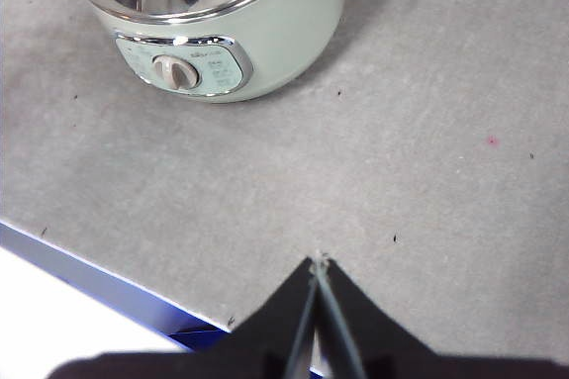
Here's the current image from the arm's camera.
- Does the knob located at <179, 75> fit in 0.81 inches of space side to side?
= Nope
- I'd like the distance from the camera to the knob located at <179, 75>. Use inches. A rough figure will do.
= 15
